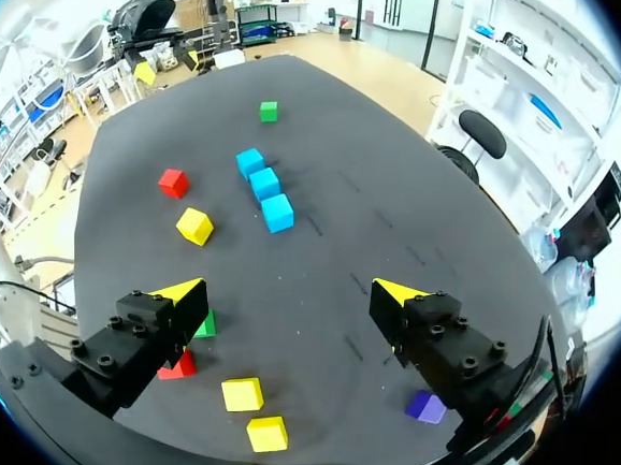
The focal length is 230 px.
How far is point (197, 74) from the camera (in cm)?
235.9
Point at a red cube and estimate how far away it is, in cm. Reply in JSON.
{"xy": [174, 183], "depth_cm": 28.5}
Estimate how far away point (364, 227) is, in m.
0.275
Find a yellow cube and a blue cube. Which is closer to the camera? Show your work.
Yellow cube: at (245, 392), depth ~ 14.0 cm
Blue cube: at (279, 215), depth ~ 25.2 cm
Compare the depths: 14.0 < 25.2
Closer: yellow cube
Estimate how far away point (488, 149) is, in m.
0.788
